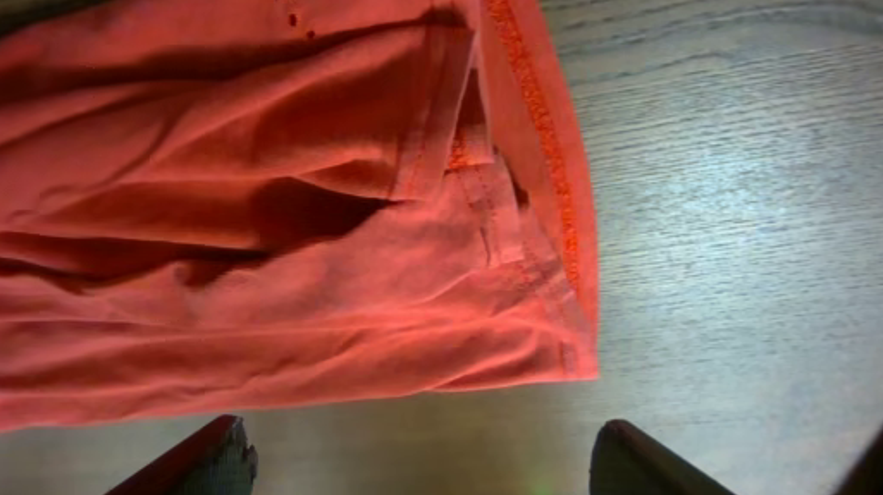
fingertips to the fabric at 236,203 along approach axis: 116 mm
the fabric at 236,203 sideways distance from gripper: left 67 mm
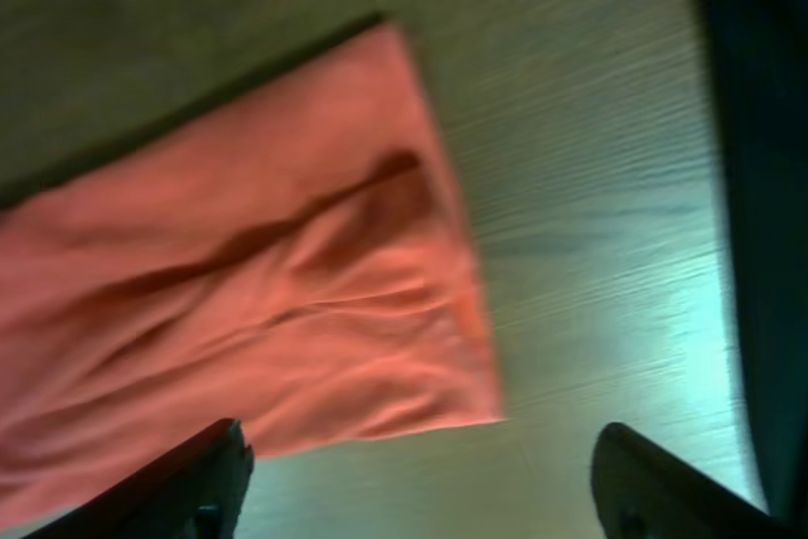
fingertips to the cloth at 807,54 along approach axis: 122 mm
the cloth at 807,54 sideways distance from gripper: right 141 mm
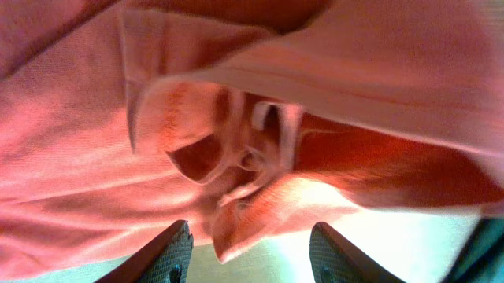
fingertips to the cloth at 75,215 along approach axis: 55 mm
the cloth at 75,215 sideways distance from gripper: left 111 mm
